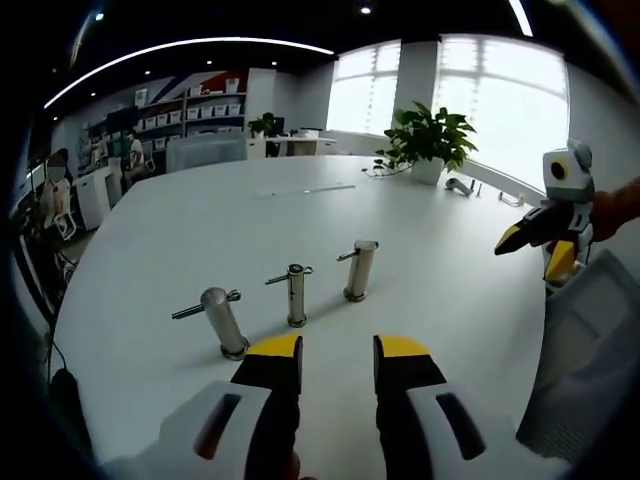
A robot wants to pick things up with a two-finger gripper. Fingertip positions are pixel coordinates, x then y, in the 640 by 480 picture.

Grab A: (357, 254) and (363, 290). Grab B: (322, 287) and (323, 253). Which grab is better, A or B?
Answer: A

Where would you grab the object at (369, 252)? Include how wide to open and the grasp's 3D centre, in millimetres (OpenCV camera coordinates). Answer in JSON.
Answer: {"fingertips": [[316, 270], [392, 275]], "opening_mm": 77, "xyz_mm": [21, 28, 206]}

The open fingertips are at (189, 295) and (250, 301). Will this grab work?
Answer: No

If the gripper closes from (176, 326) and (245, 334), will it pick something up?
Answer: Yes

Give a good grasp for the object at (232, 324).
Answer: [[174, 335], [257, 320]]

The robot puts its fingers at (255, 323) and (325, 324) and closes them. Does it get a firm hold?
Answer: No

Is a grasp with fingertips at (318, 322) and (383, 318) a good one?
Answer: No

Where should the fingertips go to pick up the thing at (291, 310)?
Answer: [[257, 292], [325, 300]]

